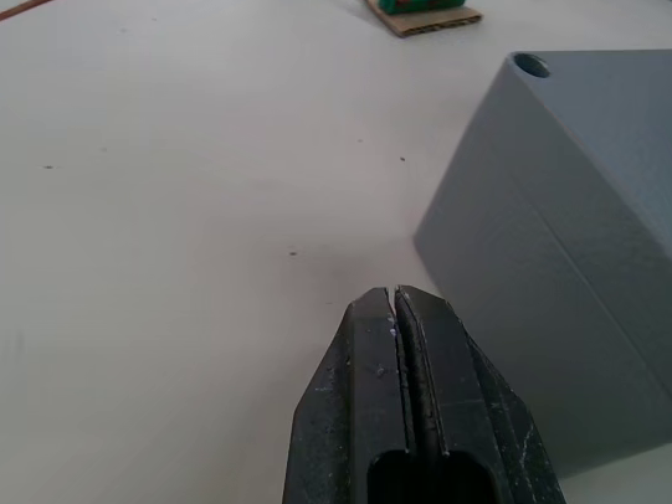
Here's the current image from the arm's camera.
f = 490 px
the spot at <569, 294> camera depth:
8.5 cm
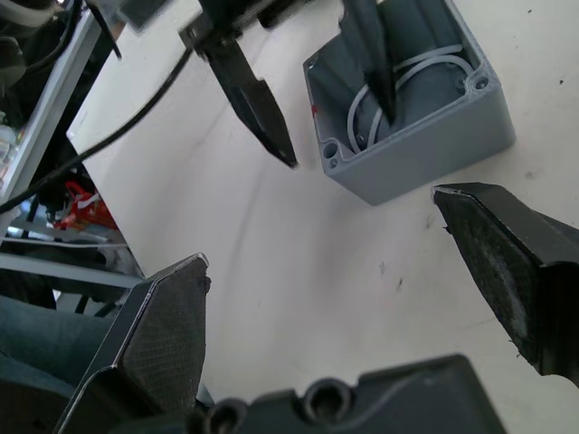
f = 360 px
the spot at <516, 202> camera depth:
7.6 cm
